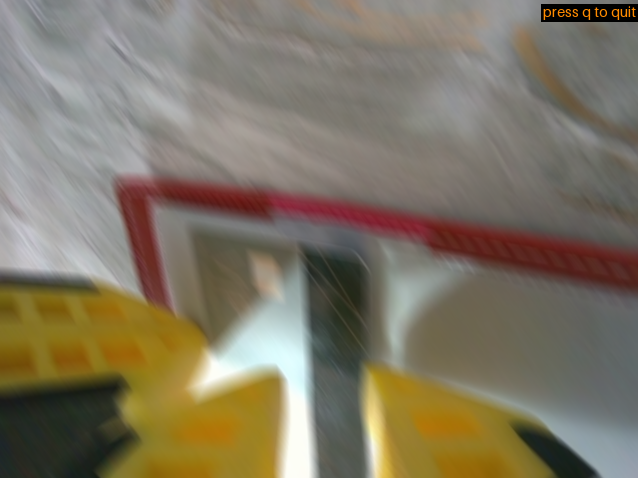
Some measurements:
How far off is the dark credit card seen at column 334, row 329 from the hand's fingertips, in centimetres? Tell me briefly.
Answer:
My estimate: 1.4 cm.
